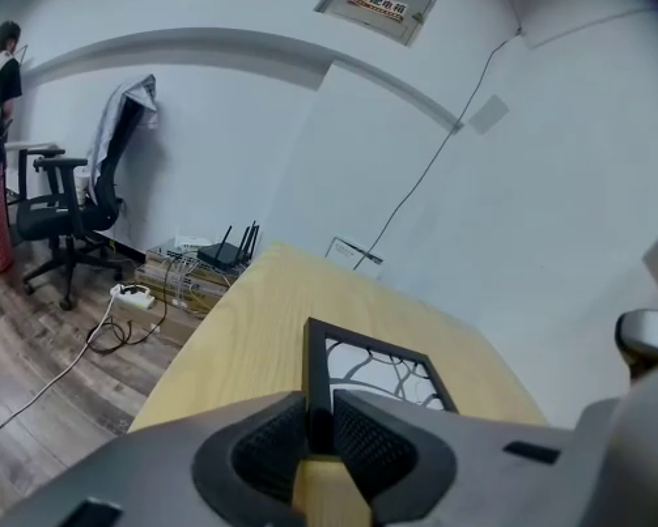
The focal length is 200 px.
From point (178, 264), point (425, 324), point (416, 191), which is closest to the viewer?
point (425, 324)

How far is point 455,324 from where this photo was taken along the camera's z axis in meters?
0.424

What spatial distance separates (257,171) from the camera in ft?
3.008

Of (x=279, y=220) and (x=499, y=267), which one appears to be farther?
(x=279, y=220)

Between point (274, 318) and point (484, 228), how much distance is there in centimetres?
77.0

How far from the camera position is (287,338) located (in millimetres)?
170

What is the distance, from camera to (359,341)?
173mm

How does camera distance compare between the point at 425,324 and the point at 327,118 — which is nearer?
the point at 425,324

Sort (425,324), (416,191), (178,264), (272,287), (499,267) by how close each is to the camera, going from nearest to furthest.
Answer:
(272,287)
(425,324)
(499,267)
(178,264)
(416,191)

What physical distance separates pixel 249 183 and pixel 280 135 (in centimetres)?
28.1

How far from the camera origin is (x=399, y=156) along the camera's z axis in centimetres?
84.3

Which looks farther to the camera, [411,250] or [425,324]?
[411,250]

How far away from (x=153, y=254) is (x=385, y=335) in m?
1.055

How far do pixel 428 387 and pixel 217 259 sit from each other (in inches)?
34.37

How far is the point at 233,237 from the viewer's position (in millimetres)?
1017

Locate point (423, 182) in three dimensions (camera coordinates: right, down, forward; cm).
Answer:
(44.8, -39.4, 88.4)

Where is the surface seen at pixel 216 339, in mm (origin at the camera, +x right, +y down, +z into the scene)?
(-88, 58, 133)

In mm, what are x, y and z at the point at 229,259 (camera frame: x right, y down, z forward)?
(-456, -26, 847)

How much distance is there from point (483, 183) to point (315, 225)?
2.653 ft

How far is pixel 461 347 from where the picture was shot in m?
0.322

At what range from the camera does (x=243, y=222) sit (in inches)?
39.17

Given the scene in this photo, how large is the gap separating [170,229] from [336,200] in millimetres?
984

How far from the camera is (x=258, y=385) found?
0.115 metres
